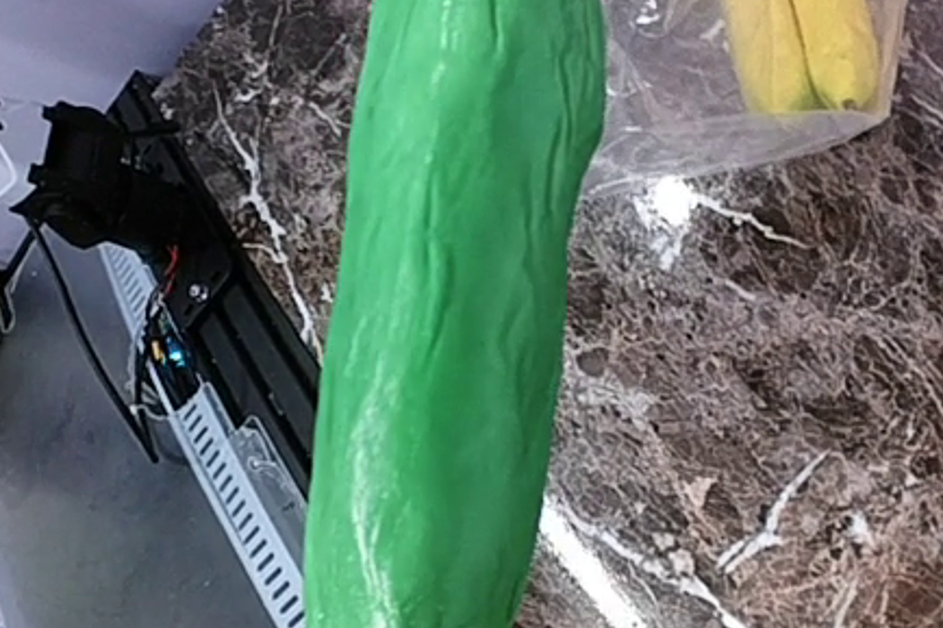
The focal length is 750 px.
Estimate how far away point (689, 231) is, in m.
0.351
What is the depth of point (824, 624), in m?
0.264
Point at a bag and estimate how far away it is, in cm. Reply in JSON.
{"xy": [802, 85], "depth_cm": 26.5}
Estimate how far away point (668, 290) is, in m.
0.351
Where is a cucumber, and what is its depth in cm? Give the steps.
Pixel: (466, 305)
Edge pixels: (340, 262), (566, 297)
Size in the image = √((566 - 340)² + (297 - 262)²) = 229 px
Actual size ≈ 2.5 cm
Distance from the camera = focal length · actual size / size in the image = 750 · 2.5 / 229 = 8.2 cm
